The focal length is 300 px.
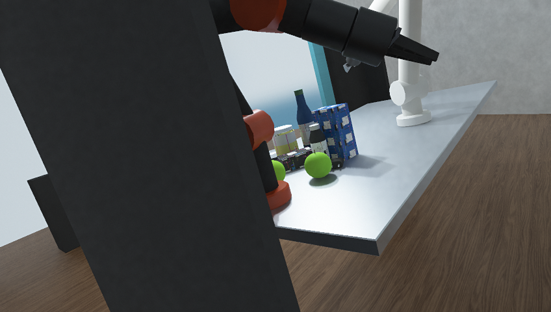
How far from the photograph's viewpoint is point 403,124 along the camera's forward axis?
1097 mm

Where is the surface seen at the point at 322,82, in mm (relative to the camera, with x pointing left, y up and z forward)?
(-337, 523, 2167)

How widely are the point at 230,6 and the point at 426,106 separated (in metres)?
1.15

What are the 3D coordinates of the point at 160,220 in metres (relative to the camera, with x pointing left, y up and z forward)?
(0.153, -0.086, 0.403)

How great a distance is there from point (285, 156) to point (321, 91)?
1327 mm

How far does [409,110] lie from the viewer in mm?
1088

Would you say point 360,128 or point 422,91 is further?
point 360,128

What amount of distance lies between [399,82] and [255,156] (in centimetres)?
67.0

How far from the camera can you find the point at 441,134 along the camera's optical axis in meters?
0.89

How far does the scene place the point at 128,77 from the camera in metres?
0.33

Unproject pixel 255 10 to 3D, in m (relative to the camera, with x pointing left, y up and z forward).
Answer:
(0.031, 0.225, 0.470)

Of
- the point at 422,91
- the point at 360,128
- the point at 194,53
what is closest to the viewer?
the point at 194,53

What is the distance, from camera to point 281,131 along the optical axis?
40.19 inches

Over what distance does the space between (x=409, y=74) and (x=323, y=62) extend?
121.9cm

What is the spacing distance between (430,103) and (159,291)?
1370mm

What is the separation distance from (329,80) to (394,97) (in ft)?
3.84

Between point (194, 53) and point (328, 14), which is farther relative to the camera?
point (328, 14)

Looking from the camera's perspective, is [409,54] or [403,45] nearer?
[403,45]

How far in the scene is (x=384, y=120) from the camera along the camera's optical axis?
1.32 m

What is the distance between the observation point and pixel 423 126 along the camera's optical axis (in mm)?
1039

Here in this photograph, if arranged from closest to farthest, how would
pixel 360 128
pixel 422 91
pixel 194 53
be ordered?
pixel 194 53 < pixel 422 91 < pixel 360 128

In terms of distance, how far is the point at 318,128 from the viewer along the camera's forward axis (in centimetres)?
89.1

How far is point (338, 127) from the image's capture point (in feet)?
2.87
